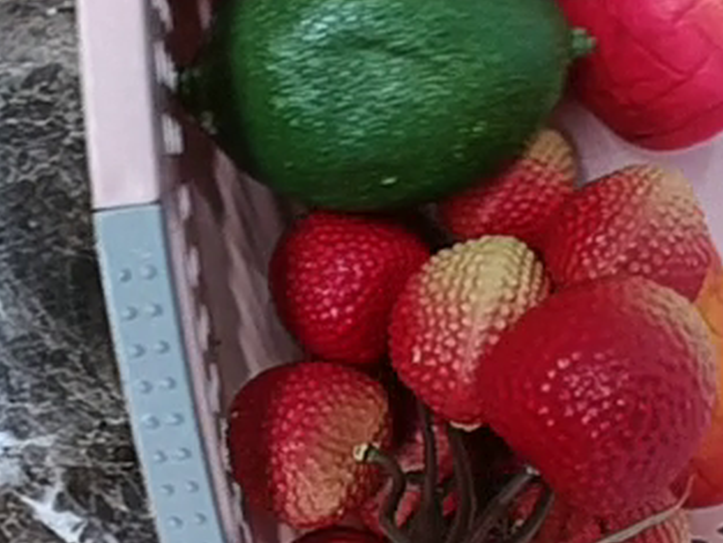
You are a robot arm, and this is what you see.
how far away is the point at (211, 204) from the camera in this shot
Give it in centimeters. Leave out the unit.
20.5
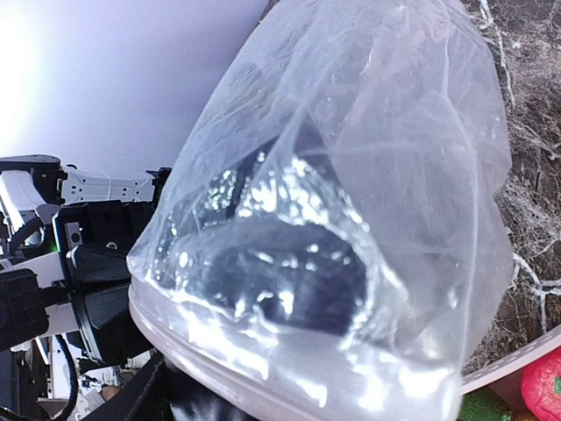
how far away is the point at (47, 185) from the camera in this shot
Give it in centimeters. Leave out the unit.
40.5
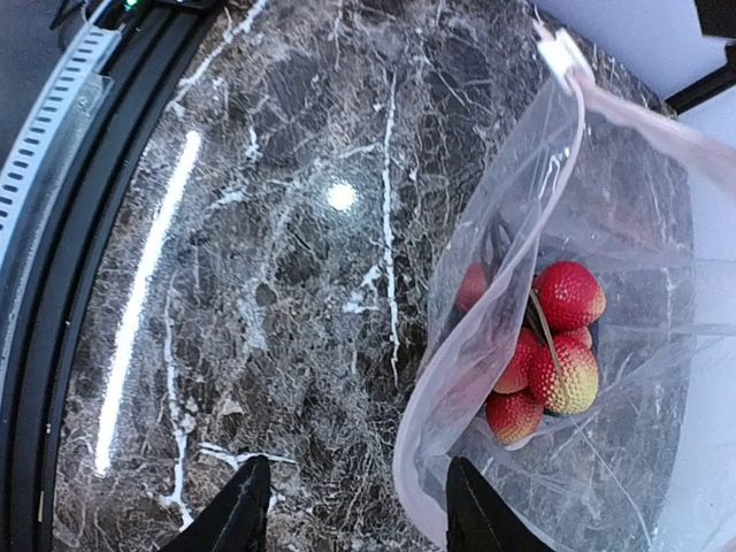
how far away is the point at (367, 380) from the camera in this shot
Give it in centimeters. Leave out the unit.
29.1
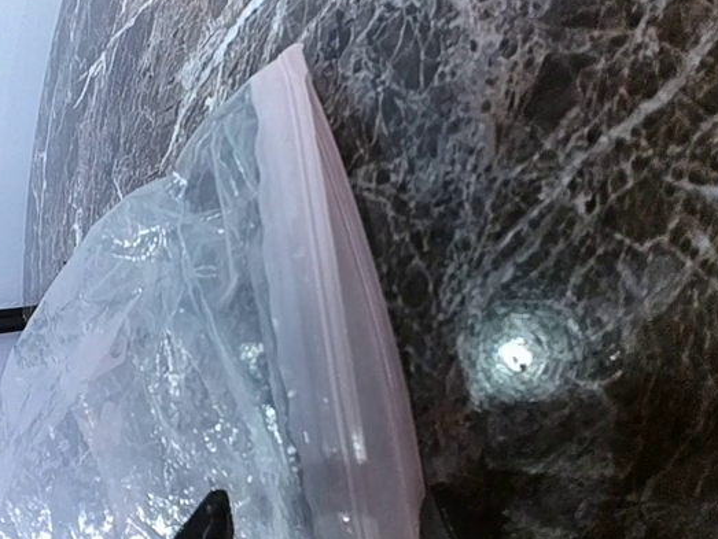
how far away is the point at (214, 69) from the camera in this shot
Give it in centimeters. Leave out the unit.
14.5
